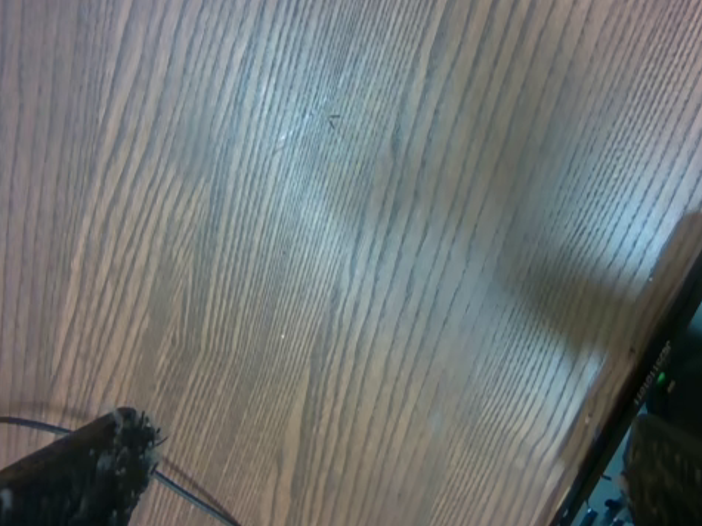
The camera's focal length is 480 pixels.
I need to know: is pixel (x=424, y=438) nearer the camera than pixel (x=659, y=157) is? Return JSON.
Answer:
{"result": false}
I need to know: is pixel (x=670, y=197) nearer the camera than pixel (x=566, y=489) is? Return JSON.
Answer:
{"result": true}
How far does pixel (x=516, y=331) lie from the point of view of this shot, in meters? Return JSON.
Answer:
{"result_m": 0.303}
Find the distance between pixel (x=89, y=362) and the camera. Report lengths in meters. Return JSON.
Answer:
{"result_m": 0.343}
